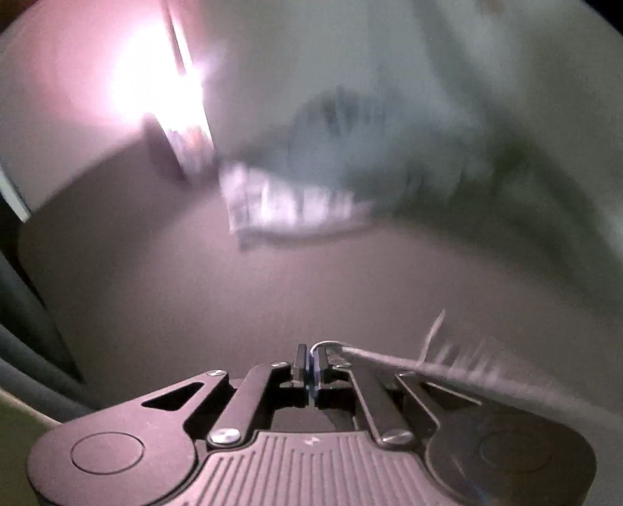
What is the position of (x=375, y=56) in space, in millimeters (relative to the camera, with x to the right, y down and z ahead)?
(140, -469, 462)

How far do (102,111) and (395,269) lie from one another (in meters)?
0.44

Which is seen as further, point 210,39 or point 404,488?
point 210,39

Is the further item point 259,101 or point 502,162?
point 502,162

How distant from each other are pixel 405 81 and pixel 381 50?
89 millimetres

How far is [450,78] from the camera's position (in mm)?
431

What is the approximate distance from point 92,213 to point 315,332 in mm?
344

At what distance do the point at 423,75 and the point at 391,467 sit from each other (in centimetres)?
66.8

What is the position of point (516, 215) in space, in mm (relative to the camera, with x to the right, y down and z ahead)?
(337, -103, 371)

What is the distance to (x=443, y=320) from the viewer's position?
0.902 feet

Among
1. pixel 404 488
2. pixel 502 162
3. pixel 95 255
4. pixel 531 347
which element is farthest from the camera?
pixel 502 162

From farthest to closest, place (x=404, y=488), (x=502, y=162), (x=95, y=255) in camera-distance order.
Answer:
(x=502, y=162) → (x=95, y=255) → (x=404, y=488)

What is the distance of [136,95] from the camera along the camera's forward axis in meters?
0.29

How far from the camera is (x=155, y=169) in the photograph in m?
0.37

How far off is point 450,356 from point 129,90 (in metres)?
0.51

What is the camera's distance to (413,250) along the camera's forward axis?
33.0 cm

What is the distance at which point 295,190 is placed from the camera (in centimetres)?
38.0

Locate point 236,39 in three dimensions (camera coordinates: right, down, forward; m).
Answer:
(-0.101, -0.337, 0.292)

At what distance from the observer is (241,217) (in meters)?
0.36

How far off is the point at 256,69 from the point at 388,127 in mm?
240

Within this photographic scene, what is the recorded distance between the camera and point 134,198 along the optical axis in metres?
0.36

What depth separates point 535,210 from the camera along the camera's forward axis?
0.38 m
